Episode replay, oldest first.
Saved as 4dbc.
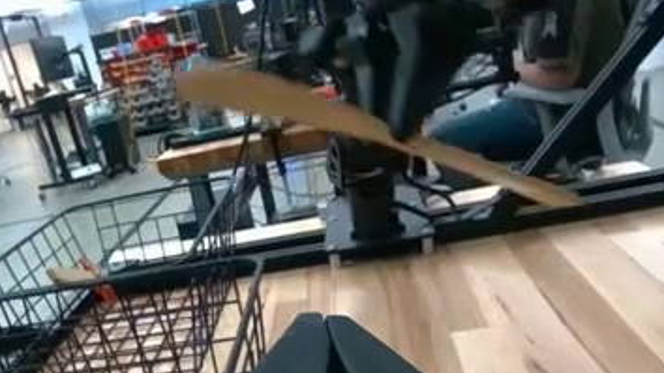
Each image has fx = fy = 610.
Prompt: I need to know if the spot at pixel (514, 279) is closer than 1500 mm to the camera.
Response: yes

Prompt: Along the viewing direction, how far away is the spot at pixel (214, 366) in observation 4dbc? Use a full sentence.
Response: Relative to the camera, the spot at pixel (214, 366) in observation 4dbc sits at a depth of 535 mm.

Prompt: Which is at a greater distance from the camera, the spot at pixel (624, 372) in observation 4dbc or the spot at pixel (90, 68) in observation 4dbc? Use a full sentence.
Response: As for the spot at pixel (624, 372) in observation 4dbc and the spot at pixel (90, 68) in observation 4dbc, the farther away is the spot at pixel (90, 68) in observation 4dbc.

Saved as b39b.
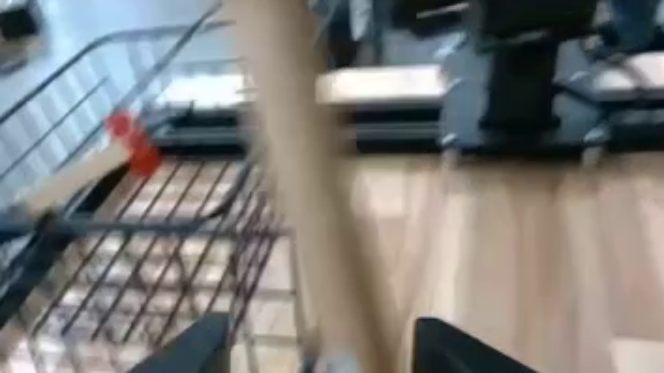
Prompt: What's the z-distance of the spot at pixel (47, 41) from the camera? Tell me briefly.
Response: The depth of the spot at pixel (47, 41) is 3603 mm.

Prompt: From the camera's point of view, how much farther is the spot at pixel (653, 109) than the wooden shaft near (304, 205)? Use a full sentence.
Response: Depth-wise, the spot at pixel (653, 109) exceeds the wooden shaft near (304, 205) by 452 mm.

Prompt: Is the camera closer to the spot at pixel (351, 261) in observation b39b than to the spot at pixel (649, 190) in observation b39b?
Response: yes

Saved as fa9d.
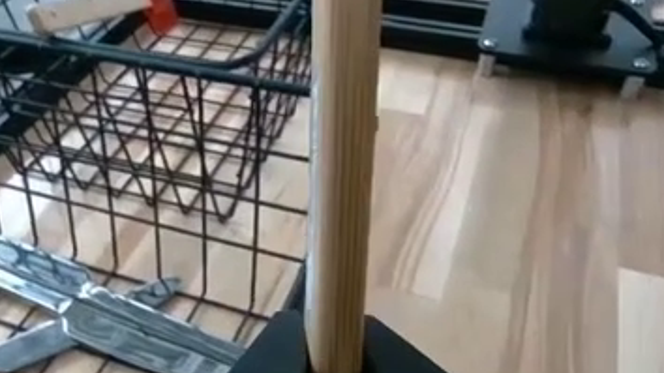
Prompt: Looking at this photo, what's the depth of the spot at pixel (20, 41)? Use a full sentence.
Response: From the viewpoint of this photo, the spot at pixel (20, 41) is 292 mm away.

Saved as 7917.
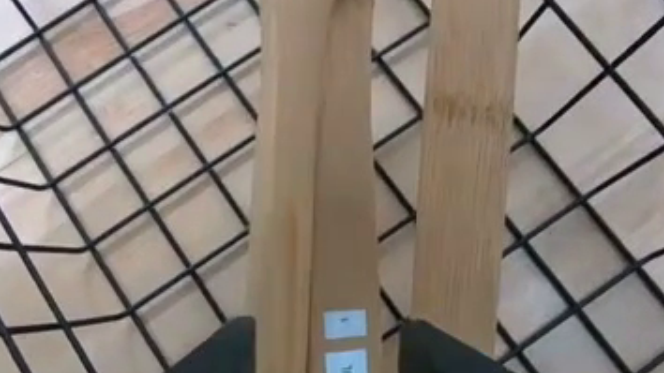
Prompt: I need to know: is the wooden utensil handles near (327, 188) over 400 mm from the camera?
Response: no

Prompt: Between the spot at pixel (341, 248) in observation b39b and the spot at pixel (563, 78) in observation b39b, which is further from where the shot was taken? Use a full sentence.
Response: Of the spot at pixel (563, 78) in observation b39b and the spot at pixel (341, 248) in observation b39b, the one sitting further away is the spot at pixel (563, 78) in observation b39b.

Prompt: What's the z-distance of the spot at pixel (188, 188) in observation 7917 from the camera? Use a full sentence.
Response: The distance between the camera and the spot at pixel (188, 188) in observation 7917 comes out to 223 mm.

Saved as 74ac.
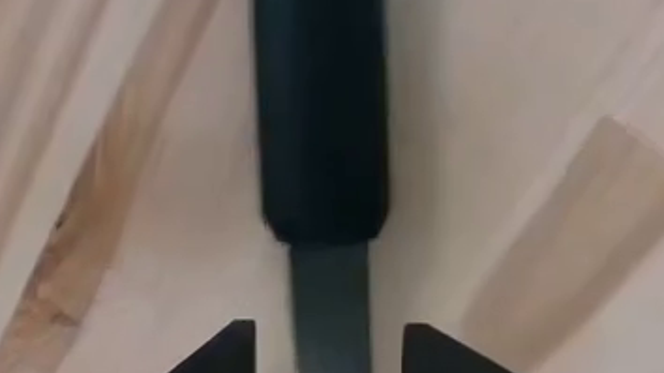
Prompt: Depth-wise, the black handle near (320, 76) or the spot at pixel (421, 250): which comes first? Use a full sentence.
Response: Of the black handle near (320, 76) and the spot at pixel (421, 250), the one in front from the camera's view is the black handle near (320, 76).

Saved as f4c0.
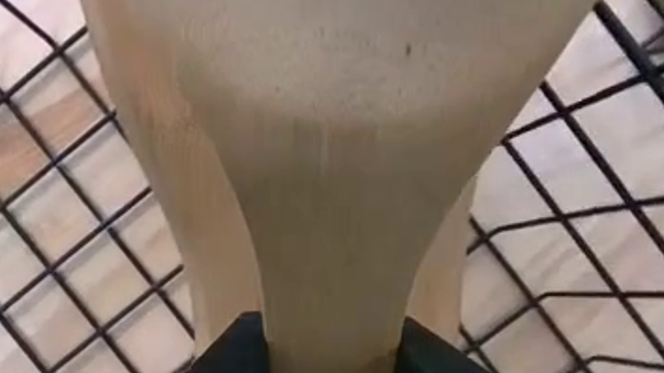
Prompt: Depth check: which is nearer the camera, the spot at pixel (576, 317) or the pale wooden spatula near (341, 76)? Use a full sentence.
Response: Of the spot at pixel (576, 317) and the pale wooden spatula near (341, 76), nearest the camera position is the pale wooden spatula near (341, 76).

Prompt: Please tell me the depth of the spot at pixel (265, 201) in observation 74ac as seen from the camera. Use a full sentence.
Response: Relative to the camera, the spot at pixel (265, 201) in observation 74ac sits at a depth of 125 mm.

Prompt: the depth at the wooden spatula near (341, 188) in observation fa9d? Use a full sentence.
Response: The distance from the camera to the wooden spatula near (341, 188) in observation fa9d is 79 mm.

